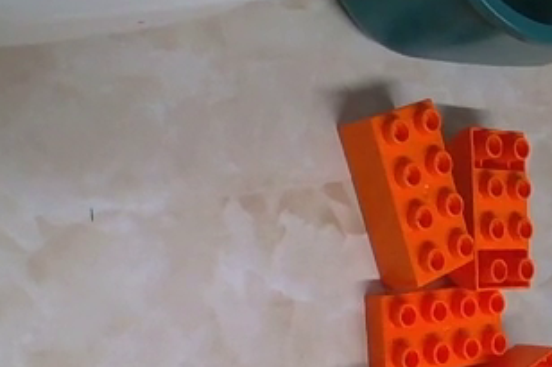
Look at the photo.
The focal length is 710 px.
Operator: Is the orange brick at pixel (398, 160) wider than a width of 2 cm? Write 1 for yes and 0 for no.
Robot: 1
Operator: Horizontally speaking, does the orange brick at pixel (398, 160) need to move left or right to be in the middle of the image?
Robot: Left.
